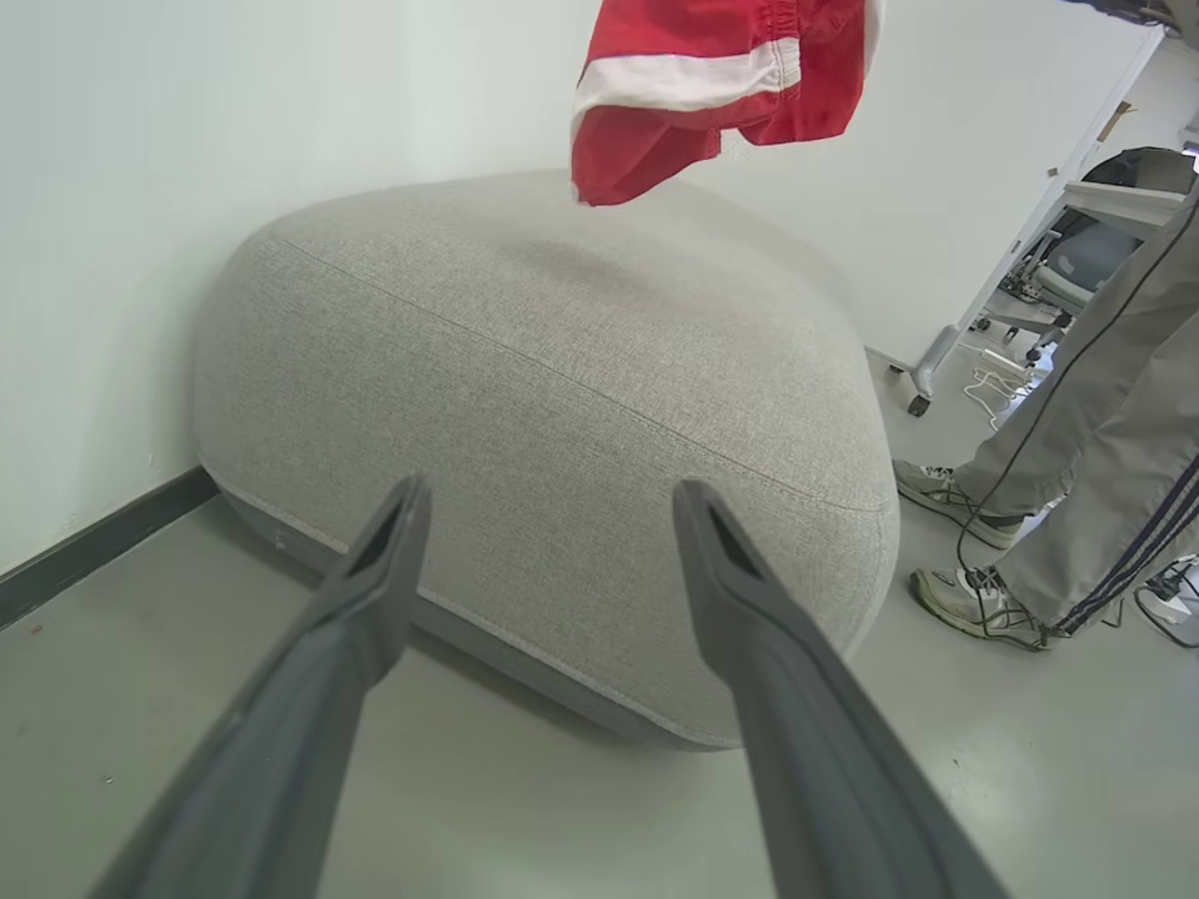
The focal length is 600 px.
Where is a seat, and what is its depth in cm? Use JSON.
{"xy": [548, 412], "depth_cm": 41.1}
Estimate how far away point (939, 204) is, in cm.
161.3
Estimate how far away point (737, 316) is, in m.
0.536
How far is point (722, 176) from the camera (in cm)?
166.0
